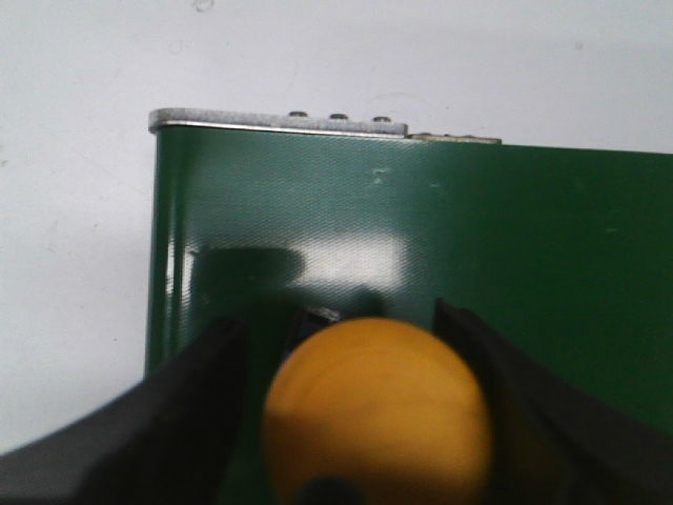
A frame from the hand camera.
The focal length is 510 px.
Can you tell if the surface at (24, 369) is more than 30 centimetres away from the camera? No
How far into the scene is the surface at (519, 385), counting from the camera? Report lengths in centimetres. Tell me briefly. Looks like 8.8 centimetres.
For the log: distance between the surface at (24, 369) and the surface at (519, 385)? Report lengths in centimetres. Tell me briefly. roughly 20.1 centimetres
